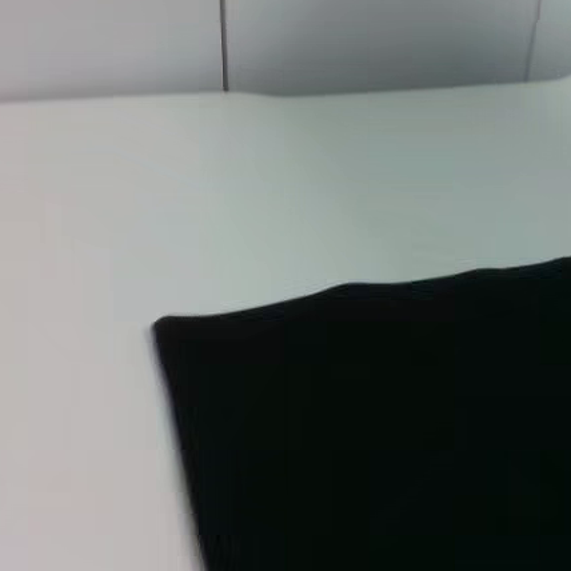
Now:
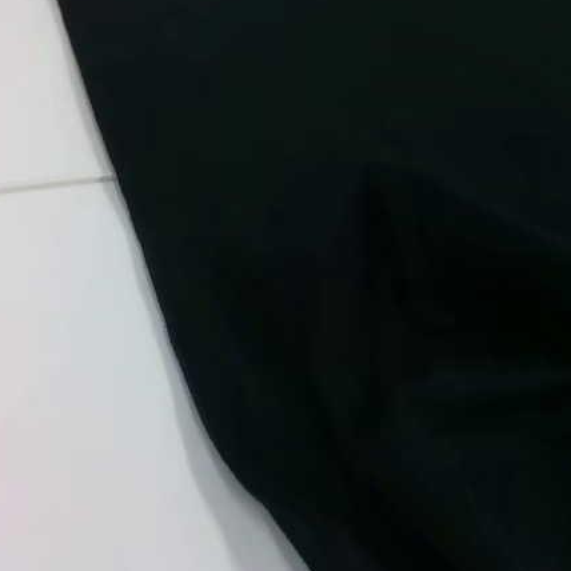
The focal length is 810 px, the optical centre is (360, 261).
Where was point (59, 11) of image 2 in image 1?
[165, 398]
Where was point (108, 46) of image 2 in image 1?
[206, 439]
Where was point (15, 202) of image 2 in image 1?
out of view
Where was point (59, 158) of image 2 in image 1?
out of view
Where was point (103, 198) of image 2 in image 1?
out of view
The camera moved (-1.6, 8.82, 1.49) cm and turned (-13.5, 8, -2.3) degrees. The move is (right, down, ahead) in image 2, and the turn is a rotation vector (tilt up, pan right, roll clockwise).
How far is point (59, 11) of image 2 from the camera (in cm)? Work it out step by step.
Same point in image 1: (165, 398)
Lens distortion: small
Corrected for the turn = (165, 398) rotated by (13.5, -8, 2.3) degrees = (41, 197)
Parallax in y = 197 − 11 = 186 px
Pixels from centre = 197 − 261 = -64 px
Depth = (focal length × move down − pixels from centre × move ahead) / parallax = (810 × 8.82 − (-64) × 1.49) / 186 = (7144.2 − (-95.36)) / 186 = 7239.56 / 186 = 38.9 cm
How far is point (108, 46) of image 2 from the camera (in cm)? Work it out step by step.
Same point in image 1: (206, 439)
Lens distortion: small
Corrected for the turn = (206, 439) rotated by (13.5, -8, 2.3) degrees = (86, 239)
Parallax in y = 239 − 46 = 193 px
Pixels from centre = 239 − 261 = -22 px
Depth = (focal length × move down − pixels from centre × move ahead) / parallax = (810 × 8.82 − (-22) × 1.49) / 193 = (7144.2 − (-32.78)) / 193 = 7176.98 / 193 = 37.2 cm
